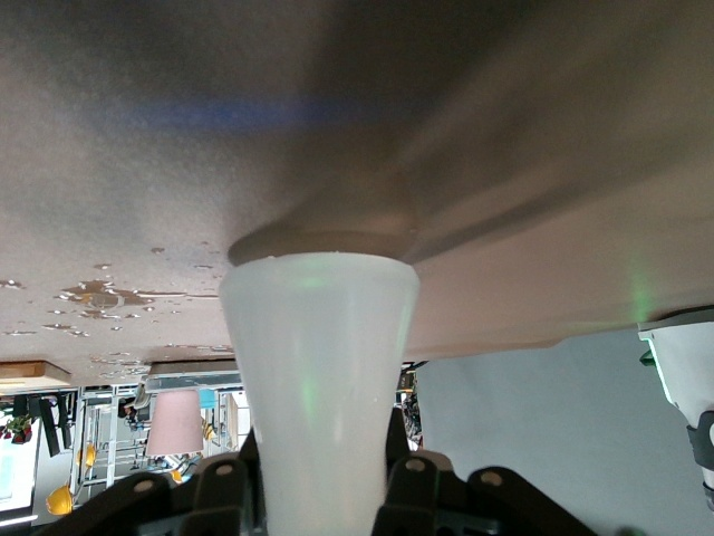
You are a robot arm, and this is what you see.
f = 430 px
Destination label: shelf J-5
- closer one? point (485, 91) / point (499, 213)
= point (485, 91)
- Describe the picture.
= An upside-down view shows a translucent white cup between black gripper fingers at a tabletop with spilled liquid, with a pink cup-shaped object and a cluttered room behind.
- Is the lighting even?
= No, there are shadows and patches of coloured light across the surface.
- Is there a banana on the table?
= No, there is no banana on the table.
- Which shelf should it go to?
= It should go to shelf J-5.
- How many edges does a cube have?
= Twelve edges
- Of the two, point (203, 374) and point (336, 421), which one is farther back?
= point (203, 374)
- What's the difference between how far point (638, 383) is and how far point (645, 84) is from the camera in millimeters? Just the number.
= 1203
